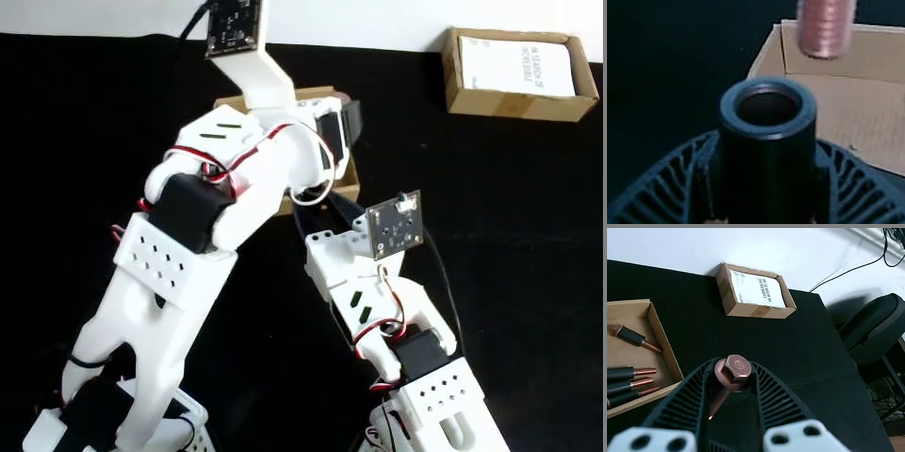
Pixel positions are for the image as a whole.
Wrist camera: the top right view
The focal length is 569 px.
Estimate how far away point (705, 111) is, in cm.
36.9
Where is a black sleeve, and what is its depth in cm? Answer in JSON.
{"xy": [767, 180], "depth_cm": 11.5}
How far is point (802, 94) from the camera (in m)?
0.123
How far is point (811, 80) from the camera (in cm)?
37.6
